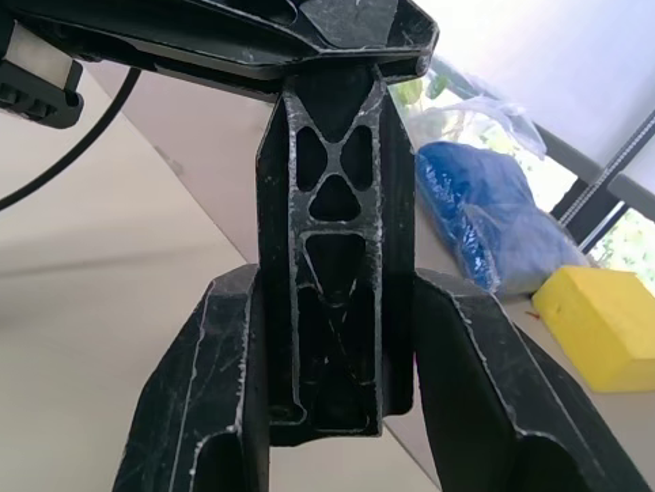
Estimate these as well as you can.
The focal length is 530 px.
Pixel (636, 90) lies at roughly 71.1 centimetres from the camera.
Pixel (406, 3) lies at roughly 9.4 centimetres from the camera.
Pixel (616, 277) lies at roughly 48.4 centimetres from the camera.
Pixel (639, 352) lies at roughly 41.1 centimetres from the camera.
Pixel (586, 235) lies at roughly 79.1 centimetres from the camera.
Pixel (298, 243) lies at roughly 8.3 centimetres from the camera.
